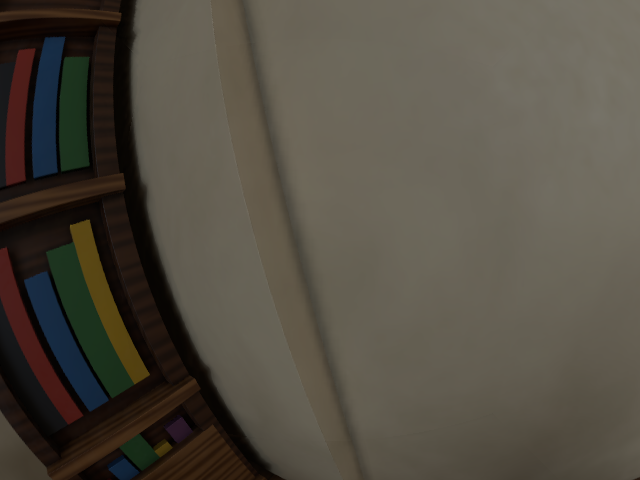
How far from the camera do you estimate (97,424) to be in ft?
1.129

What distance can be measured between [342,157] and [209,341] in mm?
556

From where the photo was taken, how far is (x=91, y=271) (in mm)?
424

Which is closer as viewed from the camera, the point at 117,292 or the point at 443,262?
the point at 443,262

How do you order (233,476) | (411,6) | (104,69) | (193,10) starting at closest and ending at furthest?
1. (411,6)
2. (193,10)
3. (104,69)
4. (233,476)

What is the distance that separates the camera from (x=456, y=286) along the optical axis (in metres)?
0.351

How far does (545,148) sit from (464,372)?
39.3cm

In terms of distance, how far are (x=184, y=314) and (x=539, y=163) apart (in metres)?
0.841

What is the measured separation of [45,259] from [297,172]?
0.606 m

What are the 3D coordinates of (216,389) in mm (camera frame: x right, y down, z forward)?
(-345, 498, 706)

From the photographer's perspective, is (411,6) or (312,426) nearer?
(411,6)

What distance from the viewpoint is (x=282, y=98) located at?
1.348 feet

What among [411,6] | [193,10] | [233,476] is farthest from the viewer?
[233,476]

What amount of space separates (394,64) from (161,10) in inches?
25.08

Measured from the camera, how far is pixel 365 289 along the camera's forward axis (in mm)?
435

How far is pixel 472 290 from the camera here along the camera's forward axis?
339 millimetres

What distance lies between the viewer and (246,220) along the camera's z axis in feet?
1.289

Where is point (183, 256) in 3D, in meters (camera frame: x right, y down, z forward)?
(-0.317, 0.038, 0.537)

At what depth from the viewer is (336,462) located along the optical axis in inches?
20.17

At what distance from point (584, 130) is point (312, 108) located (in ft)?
1.401

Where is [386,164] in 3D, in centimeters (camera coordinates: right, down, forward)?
(9.8, -11.1, 35.8)

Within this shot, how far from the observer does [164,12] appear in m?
0.381

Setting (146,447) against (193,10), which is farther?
(146,447)
